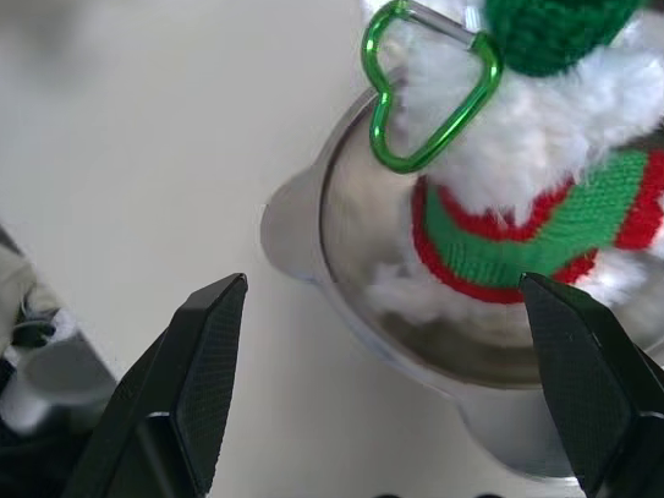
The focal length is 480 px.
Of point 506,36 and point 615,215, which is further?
point 615,215

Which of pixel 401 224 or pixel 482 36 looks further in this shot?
pixel 401 224

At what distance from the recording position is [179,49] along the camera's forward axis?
31.3 centimetres

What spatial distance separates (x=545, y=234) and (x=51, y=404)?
0.388 meters

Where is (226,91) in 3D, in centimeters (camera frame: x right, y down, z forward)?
(-6.1, -9.1, 28.6)

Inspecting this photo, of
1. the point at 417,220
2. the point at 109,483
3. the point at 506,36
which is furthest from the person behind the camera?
the point at 417,220

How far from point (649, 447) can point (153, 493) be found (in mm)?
71

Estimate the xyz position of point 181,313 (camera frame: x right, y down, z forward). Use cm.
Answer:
(-2.6, 1.1, 8.6)

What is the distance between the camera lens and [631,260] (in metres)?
0.154

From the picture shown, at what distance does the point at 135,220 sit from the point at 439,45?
0.661 ft

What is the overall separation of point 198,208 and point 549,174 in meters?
0.187

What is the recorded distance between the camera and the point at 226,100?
0.932 feet

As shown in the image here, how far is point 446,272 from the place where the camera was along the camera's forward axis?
17.0 cm

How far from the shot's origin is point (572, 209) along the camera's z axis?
0.142 meters

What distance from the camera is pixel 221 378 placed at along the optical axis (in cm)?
8.8

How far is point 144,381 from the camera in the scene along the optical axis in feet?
0.238

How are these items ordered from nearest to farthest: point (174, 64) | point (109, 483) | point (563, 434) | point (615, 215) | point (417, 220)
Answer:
point (109, 483) < point (563, 434) < point (615, 215) < point (417, 220) < point (174, 64)

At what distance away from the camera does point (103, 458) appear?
0.063 meters

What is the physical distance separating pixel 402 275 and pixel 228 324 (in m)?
0.100

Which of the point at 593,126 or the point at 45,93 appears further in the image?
the point at 45,93

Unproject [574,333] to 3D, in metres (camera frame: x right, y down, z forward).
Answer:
(0.043, 0.015, 0.085)

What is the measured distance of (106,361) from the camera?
0.232 m

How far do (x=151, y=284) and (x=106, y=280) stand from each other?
0.025 metres
